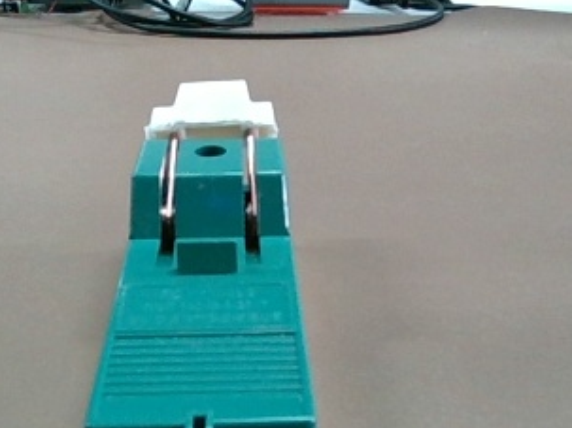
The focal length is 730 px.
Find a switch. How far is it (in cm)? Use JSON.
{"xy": [206, 353], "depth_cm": 15.2}
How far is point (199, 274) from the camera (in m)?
0.177
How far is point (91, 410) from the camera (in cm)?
13.8
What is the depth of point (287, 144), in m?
0.344
